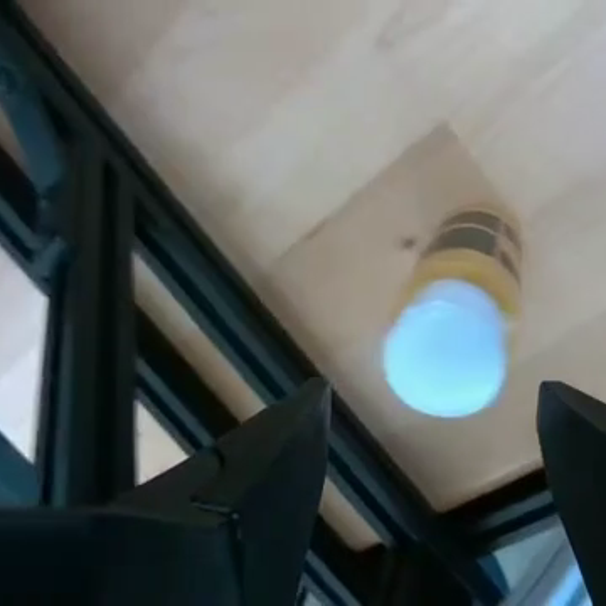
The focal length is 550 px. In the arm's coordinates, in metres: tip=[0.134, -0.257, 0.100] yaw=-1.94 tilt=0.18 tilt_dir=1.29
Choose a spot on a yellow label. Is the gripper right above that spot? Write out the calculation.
Yellow label: at (472, 271)
Spot straight below the gripper: (438, 372)
Error right in the picture ≈ 0.007 m
Error up in the picture ≈ 0.016 m
Picture right, in the arm's axes = (cos(yaw), sin(yaw)) = (cos(-1.94), sin(-1.94)) = (-0.361, -0.933)
Picture up, in the arm's axes = (-sin(yaw), cos(yaw)) = (0.933, -0.361)
Move = error right × picture right + error up × picture up = 0.007 × (-0.361, -0.933) + 0.016 × (0.933, -0.361) = (0.012, -0.012) m
New position = tip + move = (0.134, -0.257) + (0.012, -0.012) = (0.146, -0.269) m
Distance to move = √(0.012² + (-0.012)²) = 0.017 m
Lined up (within 0.02 m)? 0.017 < 0.02, so yes
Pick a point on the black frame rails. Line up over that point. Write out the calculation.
Black frame rails: at (106, 288)
Spot straight below the gripper: (438, 372)
Error right in the picture ≈ -0.113 m
Error up in the picture ≈ -0.001 m
Picture right, in the arm's axes = (cos(yaw), sin(yaw)) = (cos(-1.94), sin(-1.94)) = (-0.361, -0.933)
Picture up, in the arm's axes = (-sin(yaw), cos(yaw)) = (0.933, -0.361)
Move = error right × picture right + error up × picture up = -0.113 × (-0.361, -0.933) + (-0.001) × (0.933, -0.361) = (0.040, 0.106) m
New position = tip + move = (0.134, -0.257) + (0.040, 0.106) = (0.174, -0.151) m
Distance to move = √(0.040² + 0.106²) = 0.113 m
Lined up before the move (within 0.02 m)? 0.113 ≥ 0.02, so no
